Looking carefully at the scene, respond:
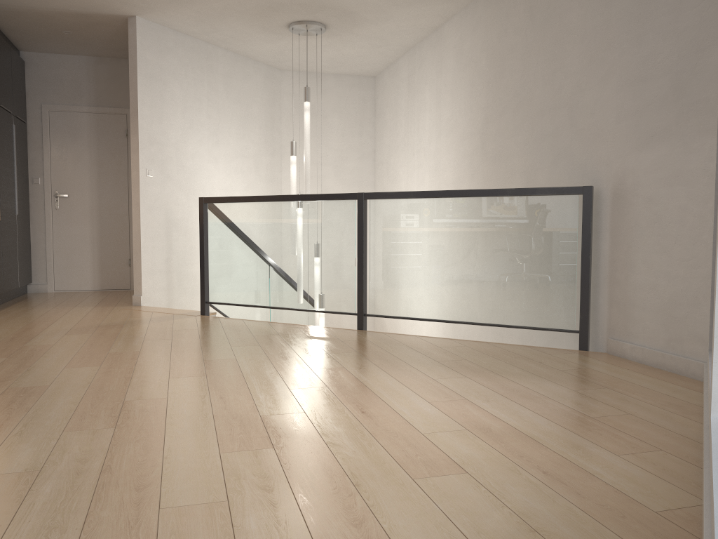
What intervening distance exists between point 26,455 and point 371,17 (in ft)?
16.2

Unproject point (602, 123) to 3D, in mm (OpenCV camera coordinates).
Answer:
(1470, -882, 3752)

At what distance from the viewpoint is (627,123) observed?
11.6 feet

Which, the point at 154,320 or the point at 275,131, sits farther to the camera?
the point at 275,131

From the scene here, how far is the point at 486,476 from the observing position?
1873 millimetres

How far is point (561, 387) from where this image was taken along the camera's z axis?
2936 mm

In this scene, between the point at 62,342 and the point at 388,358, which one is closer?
the point at 388,358

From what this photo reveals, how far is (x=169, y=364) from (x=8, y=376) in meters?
0.77

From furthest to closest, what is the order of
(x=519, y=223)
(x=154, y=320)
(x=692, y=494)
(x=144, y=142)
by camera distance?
(x=144, y=142), (x=154, y=320), (x=519, y=223), (x=692, y=494)

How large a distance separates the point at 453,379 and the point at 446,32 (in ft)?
13.0

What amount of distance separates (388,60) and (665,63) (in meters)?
4.39

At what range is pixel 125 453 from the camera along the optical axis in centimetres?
206

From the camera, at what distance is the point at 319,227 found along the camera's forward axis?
4710 millimetres

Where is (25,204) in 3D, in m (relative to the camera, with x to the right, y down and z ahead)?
(-3.68, -0.72, 6.86)

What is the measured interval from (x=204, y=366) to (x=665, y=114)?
279 centimetres

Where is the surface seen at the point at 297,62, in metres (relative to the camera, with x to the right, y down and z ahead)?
(-0.73, -2.45, 7.38)

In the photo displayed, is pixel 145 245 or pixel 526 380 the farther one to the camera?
pixel 145 245

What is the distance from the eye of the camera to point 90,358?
3.56 metres

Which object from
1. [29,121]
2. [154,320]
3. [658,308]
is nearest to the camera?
[658,308]

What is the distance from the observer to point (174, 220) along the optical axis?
246 inches

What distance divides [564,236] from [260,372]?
2023 mm

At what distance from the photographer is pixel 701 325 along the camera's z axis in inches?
121

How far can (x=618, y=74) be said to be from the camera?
3.62 metres
